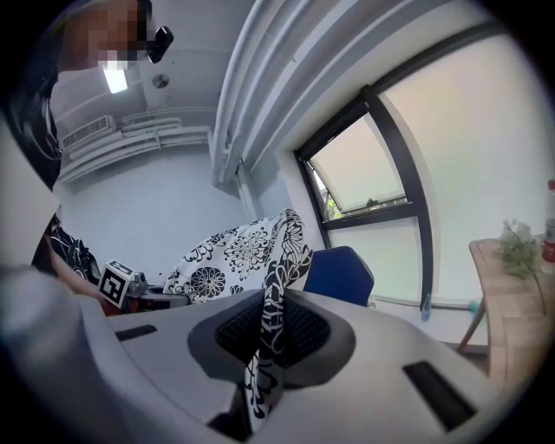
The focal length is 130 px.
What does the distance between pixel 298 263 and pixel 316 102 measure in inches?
41.51

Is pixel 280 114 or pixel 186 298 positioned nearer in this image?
pixel 186 298

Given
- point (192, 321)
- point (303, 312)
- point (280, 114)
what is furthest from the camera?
point (280, 114)

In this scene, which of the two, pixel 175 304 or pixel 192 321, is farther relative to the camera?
pixel 175 304

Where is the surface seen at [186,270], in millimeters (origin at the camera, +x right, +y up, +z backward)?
(-208, -108, -249)

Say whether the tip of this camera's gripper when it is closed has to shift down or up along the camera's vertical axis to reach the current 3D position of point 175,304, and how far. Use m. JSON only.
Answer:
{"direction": "down", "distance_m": 0.114}

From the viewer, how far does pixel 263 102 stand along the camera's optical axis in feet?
2.852

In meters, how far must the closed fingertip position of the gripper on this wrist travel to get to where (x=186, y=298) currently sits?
0.235

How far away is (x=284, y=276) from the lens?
103 millimetres

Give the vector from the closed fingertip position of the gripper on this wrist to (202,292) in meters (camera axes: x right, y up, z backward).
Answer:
(-0.155, -0.098, -0.130)

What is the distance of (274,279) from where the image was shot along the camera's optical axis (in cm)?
10.0

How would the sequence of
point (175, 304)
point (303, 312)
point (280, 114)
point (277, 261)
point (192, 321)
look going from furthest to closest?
point (280, 114) > point (175, 304) > point (277, 261) > point (303, 312) > point (192, 321)

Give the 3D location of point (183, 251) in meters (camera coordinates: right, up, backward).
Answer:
(-1.201, -0.368, -1.423)

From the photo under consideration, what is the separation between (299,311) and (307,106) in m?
1.133

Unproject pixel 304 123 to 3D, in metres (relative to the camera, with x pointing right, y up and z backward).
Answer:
(0.204, 0.767, -0.870)

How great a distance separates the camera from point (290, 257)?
0.363 feet

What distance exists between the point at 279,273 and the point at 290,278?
0.013 m

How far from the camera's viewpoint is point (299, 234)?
119mm

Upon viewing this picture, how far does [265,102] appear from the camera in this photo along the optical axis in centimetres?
85.9

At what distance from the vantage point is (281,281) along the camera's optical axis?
0.101 metres

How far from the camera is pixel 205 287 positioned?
0.241 m

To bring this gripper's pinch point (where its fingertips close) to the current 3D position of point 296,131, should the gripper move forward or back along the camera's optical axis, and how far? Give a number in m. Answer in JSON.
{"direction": "forward", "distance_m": 0.854}

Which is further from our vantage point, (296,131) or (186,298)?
(296,131)

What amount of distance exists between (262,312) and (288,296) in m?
0.024

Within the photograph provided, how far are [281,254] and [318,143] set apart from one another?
3.718 feet

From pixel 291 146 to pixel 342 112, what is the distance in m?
0.544

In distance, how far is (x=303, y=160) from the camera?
3.871ft
